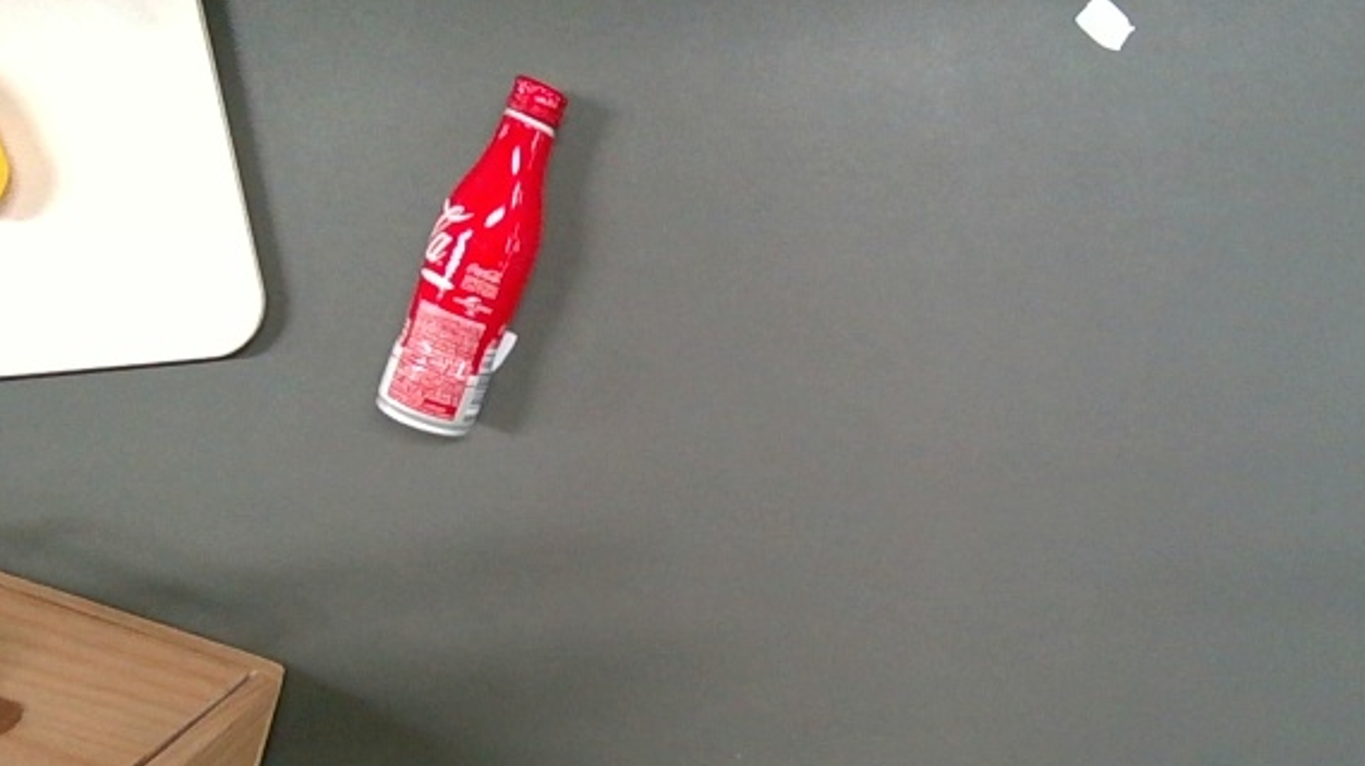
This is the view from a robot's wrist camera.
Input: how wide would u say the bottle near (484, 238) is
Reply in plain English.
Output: About 2.0 inches across.
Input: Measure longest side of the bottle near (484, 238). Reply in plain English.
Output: around 7.3 inches
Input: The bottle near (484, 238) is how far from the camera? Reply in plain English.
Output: 18.2 inches.
